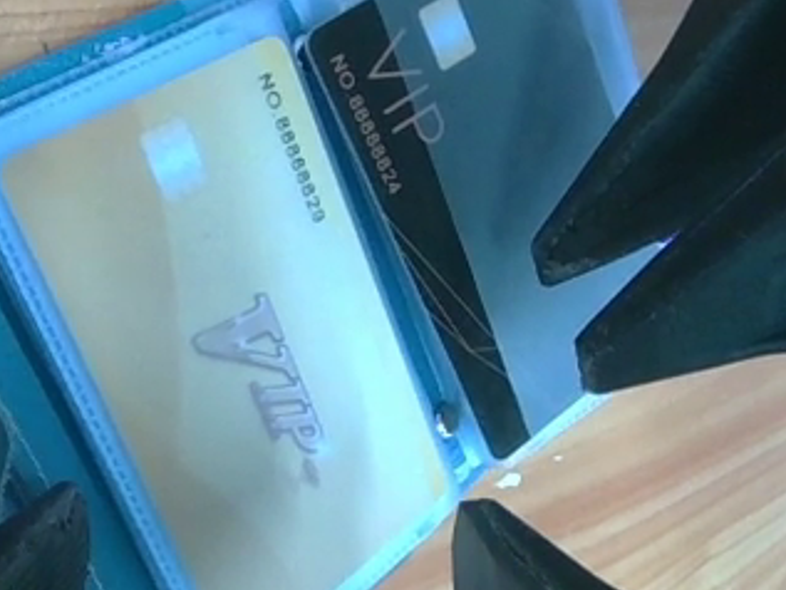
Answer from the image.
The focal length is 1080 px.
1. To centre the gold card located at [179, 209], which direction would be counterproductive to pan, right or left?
right
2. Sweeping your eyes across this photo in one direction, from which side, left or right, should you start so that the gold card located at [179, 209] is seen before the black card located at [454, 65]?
left
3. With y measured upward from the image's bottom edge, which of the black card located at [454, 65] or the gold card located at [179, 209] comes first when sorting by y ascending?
the gold card
